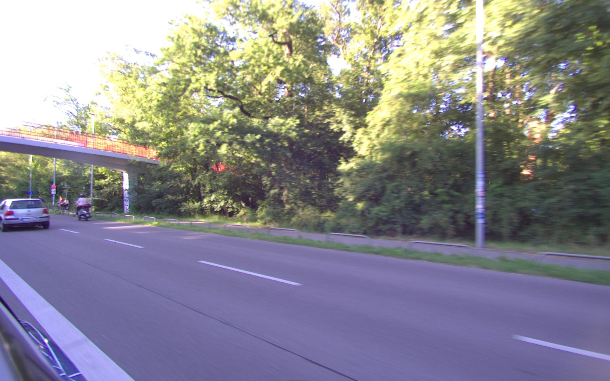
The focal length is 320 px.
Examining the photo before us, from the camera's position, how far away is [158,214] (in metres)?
26.7

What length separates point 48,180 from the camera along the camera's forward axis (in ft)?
179

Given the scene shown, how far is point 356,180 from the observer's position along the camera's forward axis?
14.1 metres

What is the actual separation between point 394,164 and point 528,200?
462cm

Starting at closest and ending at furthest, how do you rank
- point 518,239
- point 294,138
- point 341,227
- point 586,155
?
point 586,155 → point 518,239 → point 341,227 → point 294,138

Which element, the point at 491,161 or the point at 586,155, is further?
the point at 491,161

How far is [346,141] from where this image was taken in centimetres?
1633

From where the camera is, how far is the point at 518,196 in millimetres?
10841

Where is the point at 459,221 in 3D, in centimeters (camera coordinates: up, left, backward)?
(-113, -575, -1145)

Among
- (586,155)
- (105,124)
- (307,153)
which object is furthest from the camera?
(105,124)

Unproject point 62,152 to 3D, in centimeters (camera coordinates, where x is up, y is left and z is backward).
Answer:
(287, 1917, -2558)

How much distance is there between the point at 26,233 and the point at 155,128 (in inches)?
434

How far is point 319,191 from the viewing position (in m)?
16.9

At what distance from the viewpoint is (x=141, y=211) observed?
90.2 ft

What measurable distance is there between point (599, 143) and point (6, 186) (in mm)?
87869

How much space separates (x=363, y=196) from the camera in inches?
524

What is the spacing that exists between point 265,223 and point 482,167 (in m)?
10.8

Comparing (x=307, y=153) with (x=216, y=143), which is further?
(x=307, y=153)

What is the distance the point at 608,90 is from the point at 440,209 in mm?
5744

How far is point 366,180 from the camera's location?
42.9 ft

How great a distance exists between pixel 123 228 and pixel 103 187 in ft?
78.8

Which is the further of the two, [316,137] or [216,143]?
[316,137]

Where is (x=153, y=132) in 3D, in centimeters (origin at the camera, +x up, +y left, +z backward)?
(393, 1038, -2239)
